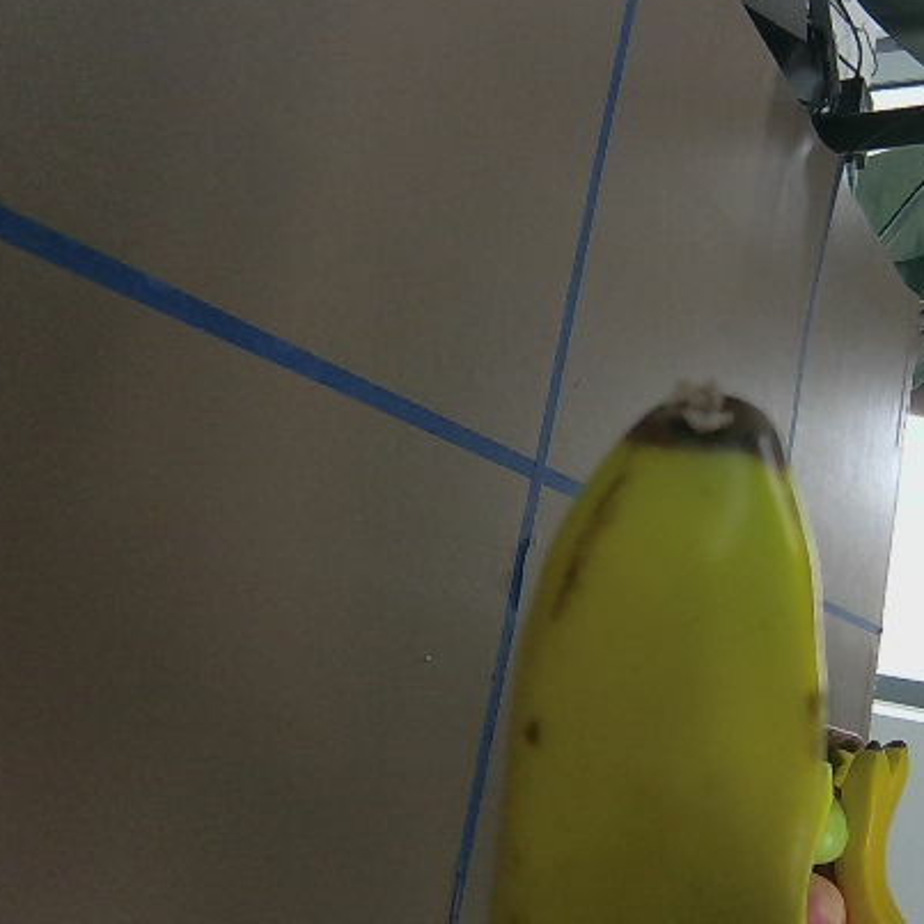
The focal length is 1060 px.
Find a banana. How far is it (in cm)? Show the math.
Position in the image: (668, 776)
Opposite edges: (517, 666), (823, 694)
Apparent size = √((823 - 517)² + (694 - 666)²) = 307 px
True size ≈ 3.3 cm
Depth = focal length × true size / apparent size = 1060 × 3.3 / 307 = 11.4 cm
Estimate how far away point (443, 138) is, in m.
0.50
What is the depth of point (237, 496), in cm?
40.6
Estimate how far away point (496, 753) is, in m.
0.57
